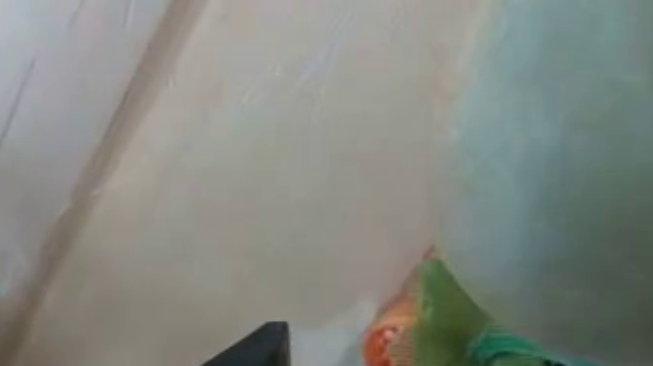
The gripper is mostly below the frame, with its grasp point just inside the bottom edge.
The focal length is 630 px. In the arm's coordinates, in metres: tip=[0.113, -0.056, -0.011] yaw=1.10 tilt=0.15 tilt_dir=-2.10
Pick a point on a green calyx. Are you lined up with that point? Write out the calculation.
Green calyx: at (419, 363)
Going straight down, the gripper lands at: (420, 351)
Offset right in the picture ≈ 0.000 m
Offset up in the picture ≈ 0.004 m
Picture right, in the arm's axes = (cos(yaw), sin(yaw)) = (cos(1.10), sin(1.10)) = (0.454, 0.891)
Picture up, in the arm's axes = (-sin(yaw), cos(yaw)) = (-0.891, 0.454)
Move = offset right · picture right + offset up · picture up = 0.000 · (0.454, 0.891) + 0.004 · (-0.891, 0.454) = (-0.004, 0.002) m
New position = tip + move = (0.113, -0.056) + (-0.004, 0.002) = (0.109, -0.054) m
Distance to move = √((-0.004)² + 0.002²) = 0.004 m
Lined up (within 0.02 m)? 0.004 < 0.02, so yes
